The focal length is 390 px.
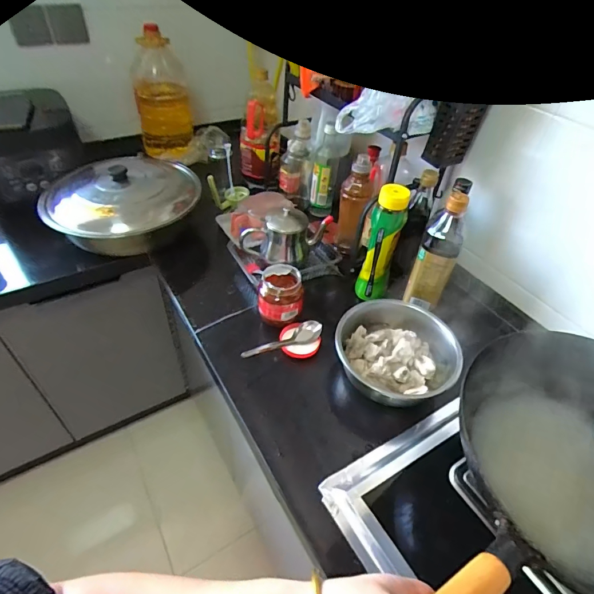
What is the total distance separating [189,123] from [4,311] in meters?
0.754

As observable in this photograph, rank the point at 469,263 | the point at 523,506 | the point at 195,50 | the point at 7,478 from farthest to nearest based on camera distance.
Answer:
1. the point at 195,50
2. the point at 7,478
3. the point at 469,263
4. the point at 523,506

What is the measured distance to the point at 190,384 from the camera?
1382mm

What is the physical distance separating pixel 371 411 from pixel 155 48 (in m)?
1.067

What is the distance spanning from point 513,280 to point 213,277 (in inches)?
25.60

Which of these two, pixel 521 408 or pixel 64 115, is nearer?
pixel 521 408

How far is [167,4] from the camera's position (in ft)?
4.605

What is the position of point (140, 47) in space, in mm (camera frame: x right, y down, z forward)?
(-409, -651, 1017)

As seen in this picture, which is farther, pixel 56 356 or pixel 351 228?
pixel 56 356

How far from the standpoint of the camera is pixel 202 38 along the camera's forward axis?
61.78 inches

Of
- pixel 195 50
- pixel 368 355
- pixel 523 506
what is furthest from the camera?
pixel 195 50

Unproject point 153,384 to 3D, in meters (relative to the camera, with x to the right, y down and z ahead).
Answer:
(-0.625, 0.383, 1.699)

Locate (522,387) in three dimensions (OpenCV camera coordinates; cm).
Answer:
(28.3, 11.3, 49.0)

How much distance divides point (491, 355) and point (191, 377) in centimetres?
109.1

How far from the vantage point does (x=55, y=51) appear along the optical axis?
108.8 centimetres

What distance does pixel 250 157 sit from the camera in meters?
1.118

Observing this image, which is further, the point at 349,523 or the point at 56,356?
the point at 56,356

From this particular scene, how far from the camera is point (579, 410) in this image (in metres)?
0.476

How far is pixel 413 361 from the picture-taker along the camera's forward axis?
680mm

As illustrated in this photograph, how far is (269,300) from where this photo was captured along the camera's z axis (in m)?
0.738

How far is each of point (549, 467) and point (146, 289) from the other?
111.6cm

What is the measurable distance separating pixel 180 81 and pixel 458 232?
0.997 metres

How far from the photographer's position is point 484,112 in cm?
70.4
